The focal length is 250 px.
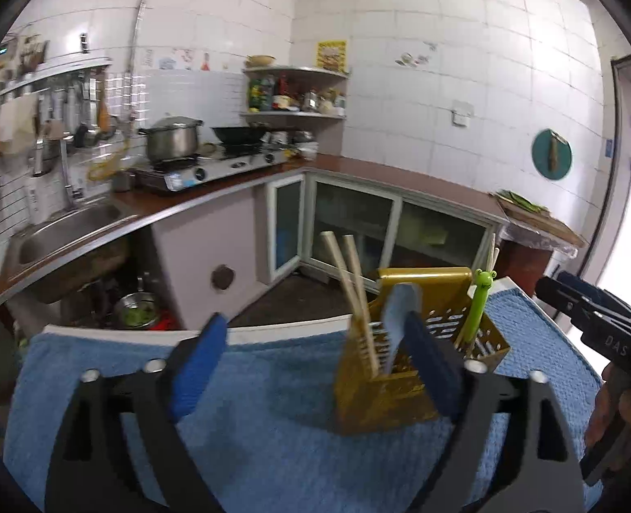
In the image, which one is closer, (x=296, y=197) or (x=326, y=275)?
(x=296, y=197)

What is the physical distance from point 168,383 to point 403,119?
181.8 centimetres

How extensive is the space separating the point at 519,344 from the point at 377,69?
1.80 meters

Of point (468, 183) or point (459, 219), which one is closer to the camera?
point (459, 219)

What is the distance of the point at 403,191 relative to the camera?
3.744ft

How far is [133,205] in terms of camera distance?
71.8 centimetres

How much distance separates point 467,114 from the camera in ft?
3.99

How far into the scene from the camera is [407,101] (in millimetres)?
1383

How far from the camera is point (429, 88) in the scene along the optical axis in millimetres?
1264

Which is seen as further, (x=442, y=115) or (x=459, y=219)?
(x=442, y=115)

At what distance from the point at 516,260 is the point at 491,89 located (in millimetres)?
1094

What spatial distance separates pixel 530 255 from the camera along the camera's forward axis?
1024 millimetres

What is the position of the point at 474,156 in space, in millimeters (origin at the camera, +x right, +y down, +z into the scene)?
(1047, -649, 1319)

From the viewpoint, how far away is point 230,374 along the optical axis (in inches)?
11.07

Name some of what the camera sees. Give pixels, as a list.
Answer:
- pale blue spatula [400,315]

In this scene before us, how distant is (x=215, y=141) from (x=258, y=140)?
1.342 ft

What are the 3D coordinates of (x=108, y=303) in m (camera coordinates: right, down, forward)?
(-0.858, 0.202, 0.768)

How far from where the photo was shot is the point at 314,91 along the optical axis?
149.2cm
